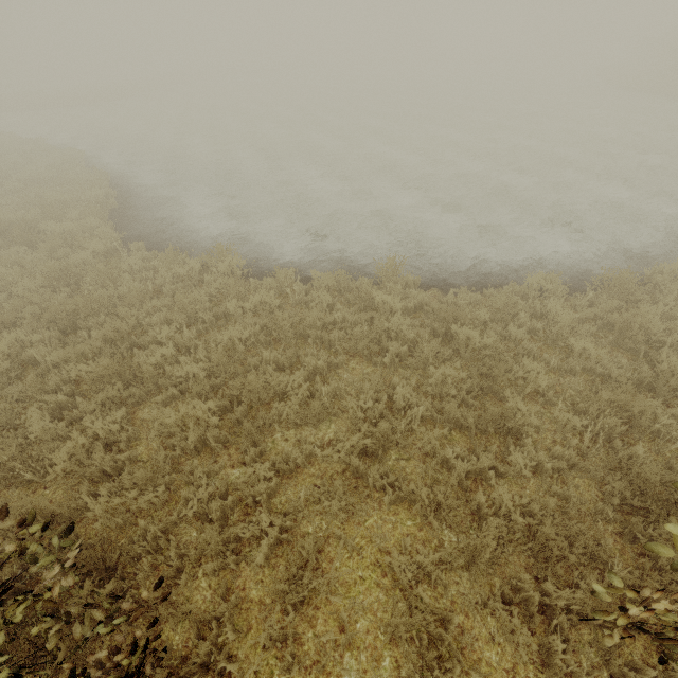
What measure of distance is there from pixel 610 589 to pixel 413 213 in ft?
34.3

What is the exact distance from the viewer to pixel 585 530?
11.5ft

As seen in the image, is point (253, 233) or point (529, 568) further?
point (253, 233)

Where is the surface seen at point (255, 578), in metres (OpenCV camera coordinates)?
(-0.87, 2.52, 3.55)

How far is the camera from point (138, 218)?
37.1 ft

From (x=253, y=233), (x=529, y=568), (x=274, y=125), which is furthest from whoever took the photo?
(x=274, y=125)

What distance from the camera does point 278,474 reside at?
14.5ft

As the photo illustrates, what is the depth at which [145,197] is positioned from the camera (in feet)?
42.3

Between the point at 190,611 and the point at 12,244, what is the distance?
1082 centimetres

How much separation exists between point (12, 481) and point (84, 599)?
2.03 metres

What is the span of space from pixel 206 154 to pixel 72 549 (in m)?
19.9

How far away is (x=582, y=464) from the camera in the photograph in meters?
4.08

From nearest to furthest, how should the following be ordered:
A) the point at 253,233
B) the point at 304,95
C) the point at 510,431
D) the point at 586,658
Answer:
the point at 586,658 < the point at 510,431 < the point at 253,233 < the point at 304,95

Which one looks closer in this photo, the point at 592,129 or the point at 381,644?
the point at 381,644

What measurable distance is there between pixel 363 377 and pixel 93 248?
8137 millimetres

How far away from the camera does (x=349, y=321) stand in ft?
20.4

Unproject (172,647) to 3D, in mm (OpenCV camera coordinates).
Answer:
(-1415, 2619, 2875)

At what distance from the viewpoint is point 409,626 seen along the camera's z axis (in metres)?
3.05

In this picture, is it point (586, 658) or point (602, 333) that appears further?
point (602, 333)

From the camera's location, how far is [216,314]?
22.2 ft
